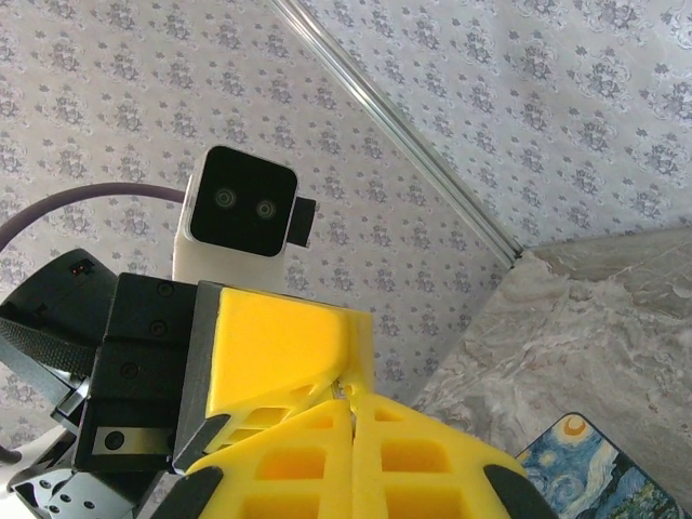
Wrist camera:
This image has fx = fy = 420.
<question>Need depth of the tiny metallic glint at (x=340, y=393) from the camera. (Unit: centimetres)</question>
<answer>roughly 8.9 centimetres</answer>
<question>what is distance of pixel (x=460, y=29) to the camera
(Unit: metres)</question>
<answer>roughly 0.562 metres</answer>
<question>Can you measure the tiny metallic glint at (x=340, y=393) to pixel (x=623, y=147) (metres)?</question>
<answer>roughly 0.577 metres</answer>
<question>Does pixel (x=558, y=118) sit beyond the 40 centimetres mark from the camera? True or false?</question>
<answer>true</answer>
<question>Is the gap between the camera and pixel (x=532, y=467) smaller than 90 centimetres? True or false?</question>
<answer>true</answer>
